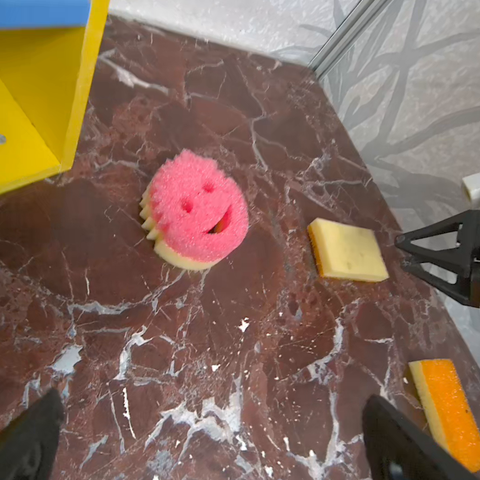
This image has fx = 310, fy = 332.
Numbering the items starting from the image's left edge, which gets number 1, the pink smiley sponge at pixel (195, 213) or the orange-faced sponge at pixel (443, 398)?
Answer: The pink smiley sponge.
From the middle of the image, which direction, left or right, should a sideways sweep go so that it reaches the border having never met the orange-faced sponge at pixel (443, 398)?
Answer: Left.
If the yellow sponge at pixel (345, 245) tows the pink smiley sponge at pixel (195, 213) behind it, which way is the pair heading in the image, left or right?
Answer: Right.
